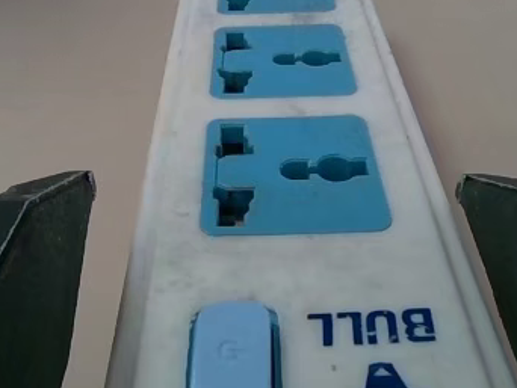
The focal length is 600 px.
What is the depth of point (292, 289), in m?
0.088
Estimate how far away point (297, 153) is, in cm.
11.3
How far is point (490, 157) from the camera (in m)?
0.163
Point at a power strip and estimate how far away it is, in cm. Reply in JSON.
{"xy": [303, 308], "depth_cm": 8.5}
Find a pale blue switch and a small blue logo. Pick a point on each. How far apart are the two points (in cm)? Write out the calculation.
Pale blue switch: pixel (232, 357), depth ≈ 7.8 cm
Small blue logo: pixel (383, 384), depth ≈ 7.6 cm
Offset in the image plane ≈ 2.0 cm
Depth offset = 7.8 - 7.6 = 0.2 cm
Total distance = √(offset in the image plane² + depth offset²) = √(2.0² + 0.2²) = 2.0 cm
